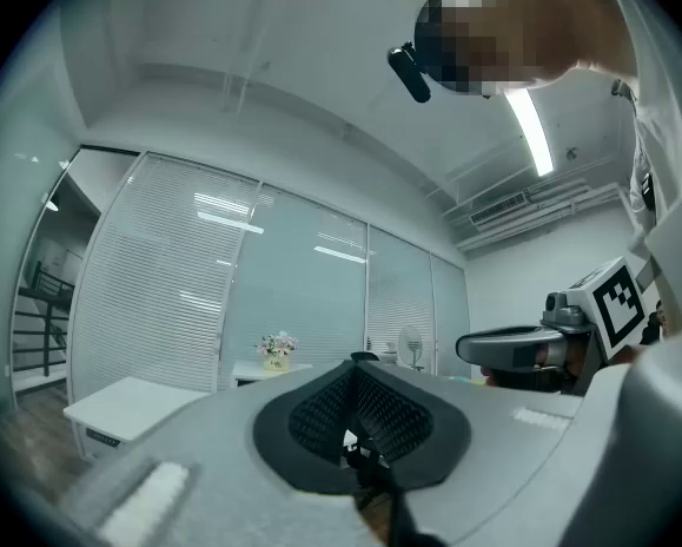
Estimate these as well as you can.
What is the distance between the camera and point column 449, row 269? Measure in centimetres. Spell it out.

Two hundred forty-eight centimetres.

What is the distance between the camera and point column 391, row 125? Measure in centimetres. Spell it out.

One hundred sixty-three centimetres.

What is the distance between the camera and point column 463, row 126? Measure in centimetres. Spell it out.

One hundred forty-two centimetres.

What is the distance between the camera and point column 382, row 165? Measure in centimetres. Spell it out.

Two hundred twenty-six centimetres.

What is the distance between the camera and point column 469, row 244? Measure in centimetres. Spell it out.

Two hundred sixty centimetres.

